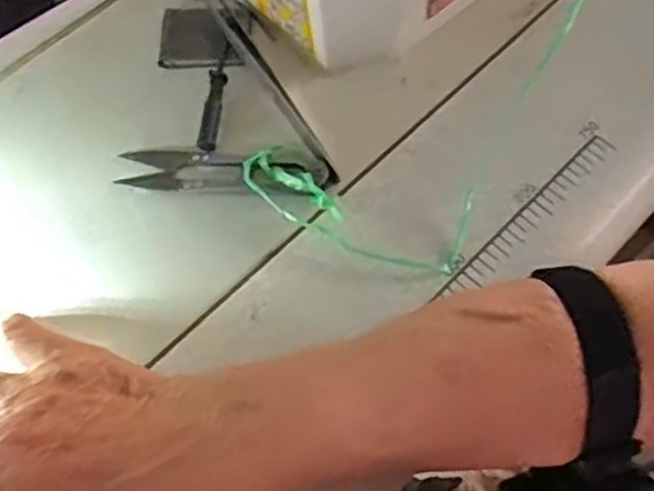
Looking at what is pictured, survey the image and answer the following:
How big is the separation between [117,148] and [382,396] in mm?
188

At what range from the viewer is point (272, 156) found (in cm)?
35.6

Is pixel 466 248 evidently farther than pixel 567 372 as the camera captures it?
Yes

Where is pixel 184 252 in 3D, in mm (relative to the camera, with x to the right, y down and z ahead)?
(-64, 3, 343)

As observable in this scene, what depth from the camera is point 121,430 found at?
10.39 inches

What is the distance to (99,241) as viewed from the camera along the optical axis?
1.155ft

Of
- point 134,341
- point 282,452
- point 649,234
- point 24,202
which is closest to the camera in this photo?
point 282,452

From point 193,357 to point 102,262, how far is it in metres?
0.07

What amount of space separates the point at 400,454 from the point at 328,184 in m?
0.14

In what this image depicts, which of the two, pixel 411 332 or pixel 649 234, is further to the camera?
pixel 649 234

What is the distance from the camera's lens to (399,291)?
0.33 meters

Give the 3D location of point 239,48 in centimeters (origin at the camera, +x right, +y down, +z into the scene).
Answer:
(-4.4, -10.1, 38.1)

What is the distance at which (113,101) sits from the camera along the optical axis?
380mm

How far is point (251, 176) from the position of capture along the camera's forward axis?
35.0 centimetres

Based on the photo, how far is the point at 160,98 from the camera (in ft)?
1.23

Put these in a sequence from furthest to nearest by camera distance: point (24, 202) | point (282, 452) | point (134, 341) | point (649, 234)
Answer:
point (649, 234) > point (24, 202) > point (134, 341) > point (282, 452)

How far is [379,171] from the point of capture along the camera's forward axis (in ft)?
1.15

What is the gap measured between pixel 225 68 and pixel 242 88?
0.01 meters

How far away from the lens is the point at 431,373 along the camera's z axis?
269mm

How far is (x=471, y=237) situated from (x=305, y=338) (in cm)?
8.7

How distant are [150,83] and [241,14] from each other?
62mm

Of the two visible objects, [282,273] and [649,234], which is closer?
[282,273]

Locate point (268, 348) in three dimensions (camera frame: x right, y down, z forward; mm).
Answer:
(-25, 44, 323)
